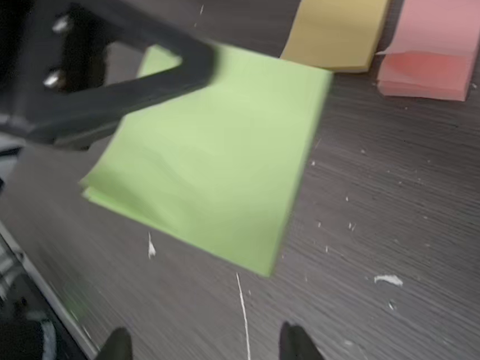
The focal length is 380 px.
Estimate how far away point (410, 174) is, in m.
0.24
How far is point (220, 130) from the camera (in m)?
0.15
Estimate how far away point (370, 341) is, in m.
0.23
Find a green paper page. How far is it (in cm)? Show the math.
Location: (200, 167)
Edges: (174, 236), (234, 47)
Size in the image = sqrt((234 - 174)^2 + (236 - 47)^2) = 198 px
Real size ≈ 7.3 cm
Depth = focal length * real size / size in the image = 380 * 7.3 / 198 = 14.0 cm
